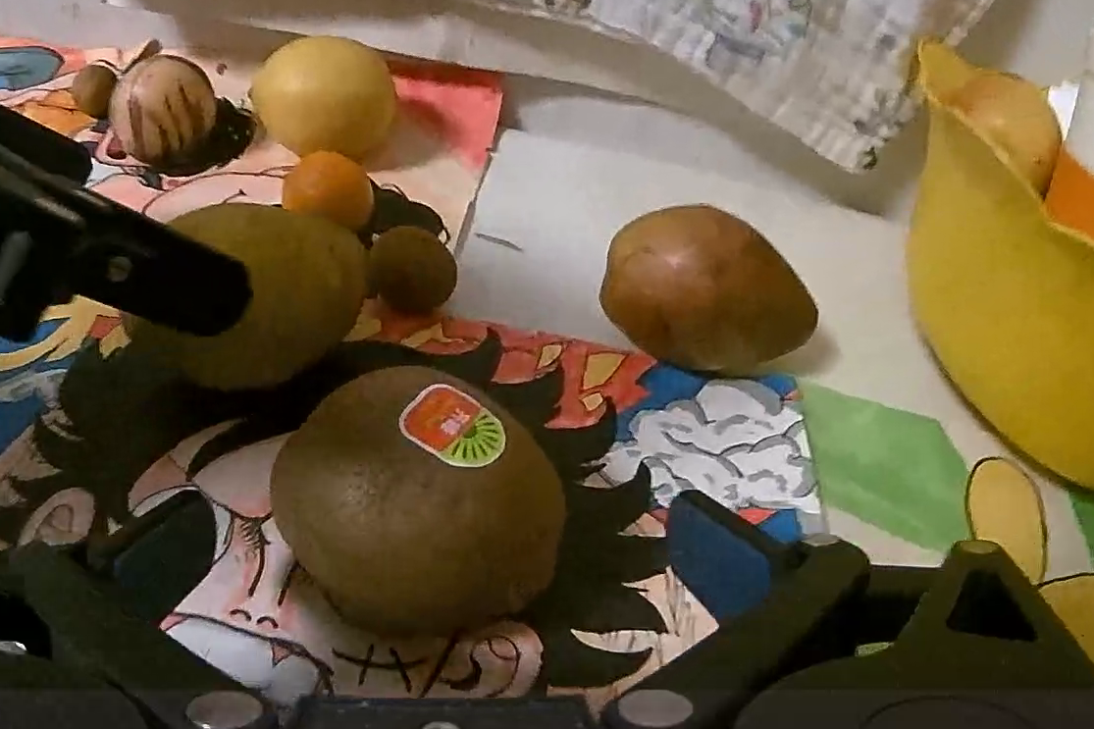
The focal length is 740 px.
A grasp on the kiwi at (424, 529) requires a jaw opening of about 5.5 cm.
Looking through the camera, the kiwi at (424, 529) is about 14.0 cm away.
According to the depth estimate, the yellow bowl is 17.1 cm from the camera.
